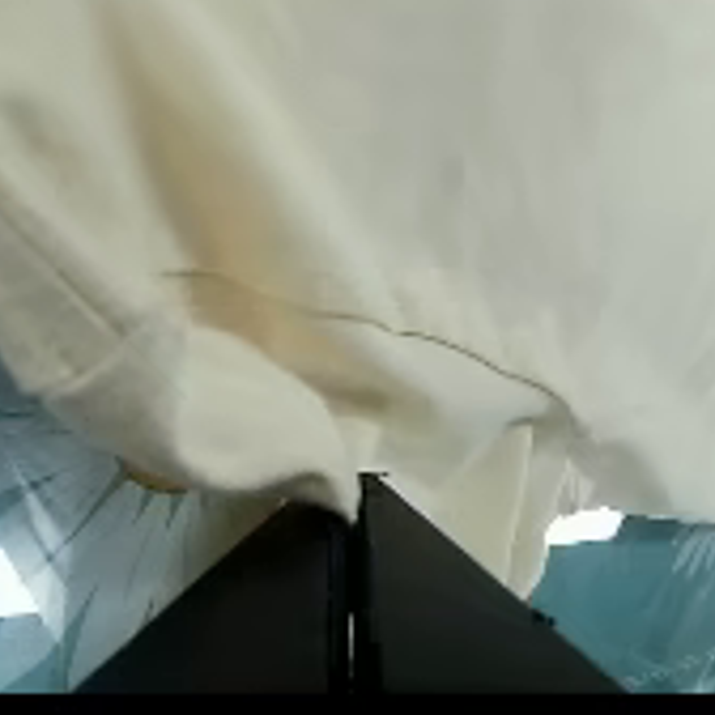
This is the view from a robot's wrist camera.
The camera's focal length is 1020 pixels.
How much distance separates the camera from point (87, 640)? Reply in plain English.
Looking through the camera, point (87, 640) is about 18.4 cm away.
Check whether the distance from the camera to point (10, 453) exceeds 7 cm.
yes
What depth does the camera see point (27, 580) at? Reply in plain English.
Relative to the camera, point (27, 580) sits at a depth of 17.1 cm.
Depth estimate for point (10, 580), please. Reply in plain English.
Looking through the camera, point (10, 580) is about 16.9 cm away.
